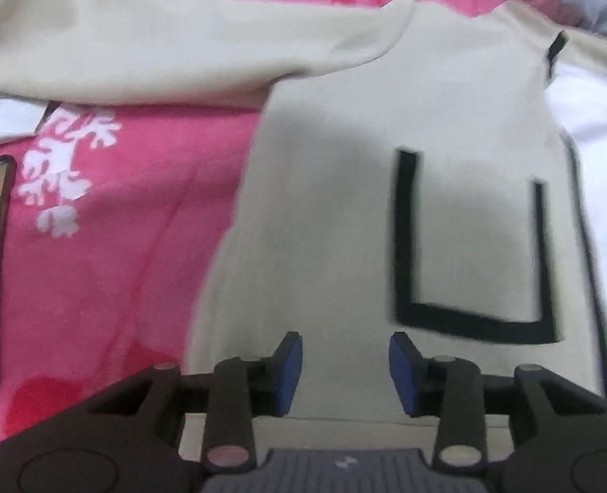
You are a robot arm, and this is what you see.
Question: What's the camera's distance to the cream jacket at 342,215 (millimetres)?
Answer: about 224mm

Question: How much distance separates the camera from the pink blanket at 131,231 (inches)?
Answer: about 8.3in

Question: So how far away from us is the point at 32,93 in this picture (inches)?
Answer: about 9.6in

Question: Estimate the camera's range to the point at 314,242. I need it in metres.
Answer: about 0.216m

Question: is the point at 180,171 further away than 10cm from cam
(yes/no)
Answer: yes

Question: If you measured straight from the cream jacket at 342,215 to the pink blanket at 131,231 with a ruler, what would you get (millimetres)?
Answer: about 121mm

